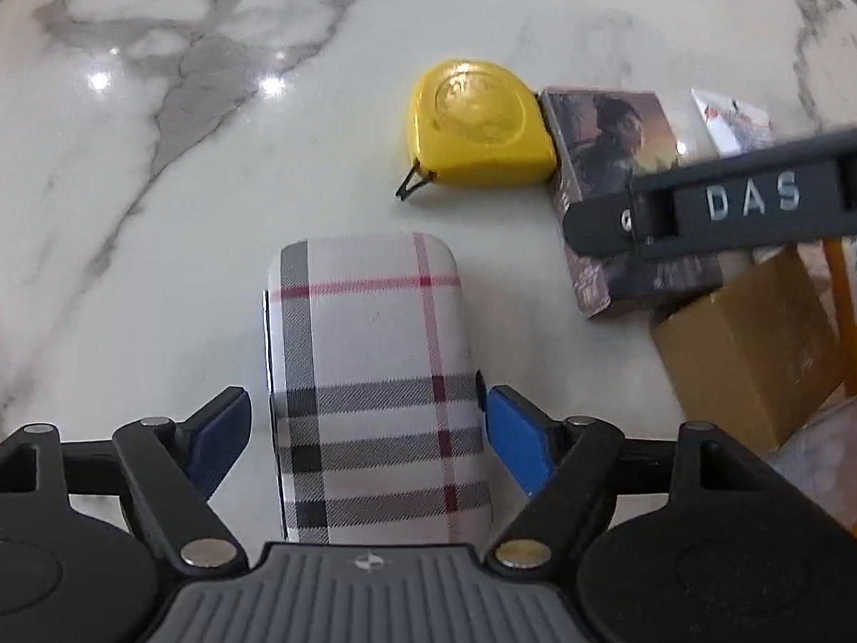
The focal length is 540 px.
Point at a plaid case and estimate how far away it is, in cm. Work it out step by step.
Pixel: (379, 446)
Edges: (271, 405), (476, 385)
Apparent span = sqrt((476 - 271)^2 + (405 - 385)^2) = 206 px
True span: about 5.6 cm
Depth = focal length * true span / apparent span = 540 * 5.6 / 206 = 14.7 cm
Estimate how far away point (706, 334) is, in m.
0.151
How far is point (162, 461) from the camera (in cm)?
8.2
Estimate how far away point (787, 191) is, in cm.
7.5
